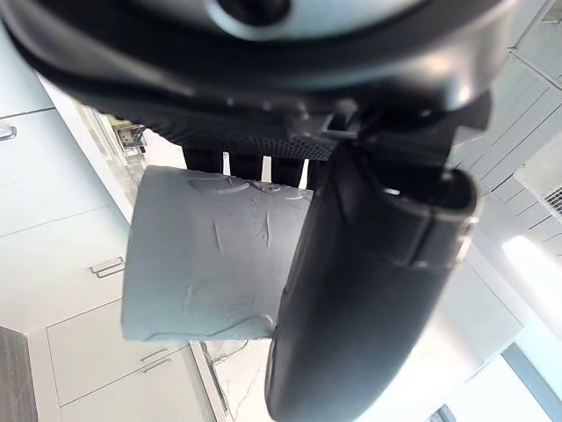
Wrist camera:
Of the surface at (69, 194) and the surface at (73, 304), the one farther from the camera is the surface at (73, 304).
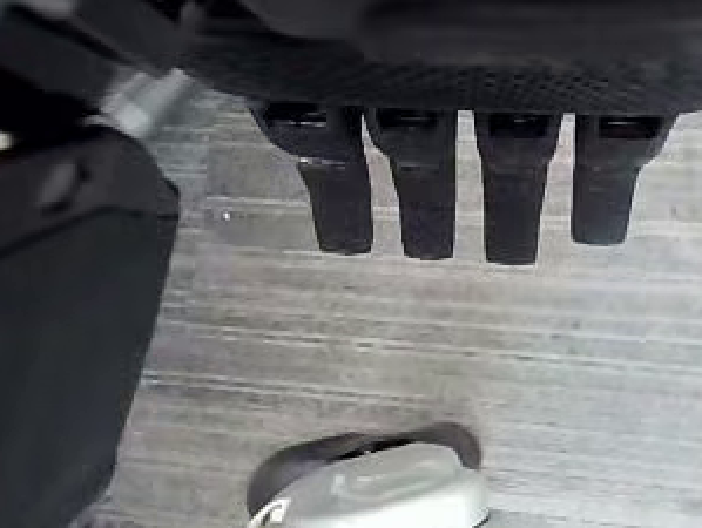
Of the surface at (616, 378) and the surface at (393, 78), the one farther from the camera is the surface at (616, 378).
